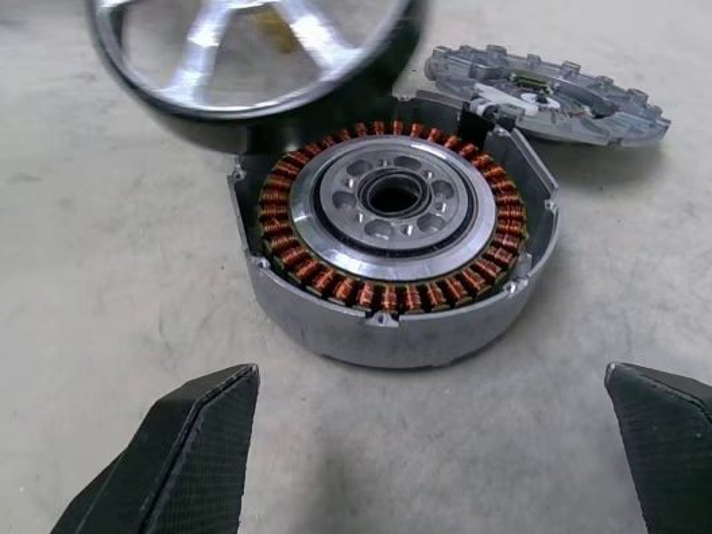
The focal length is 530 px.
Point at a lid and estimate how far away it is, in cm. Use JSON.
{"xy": [554, 101], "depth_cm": 19.9}
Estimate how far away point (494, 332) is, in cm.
13.9
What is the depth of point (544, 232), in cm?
14.8
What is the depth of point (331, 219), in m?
0.143
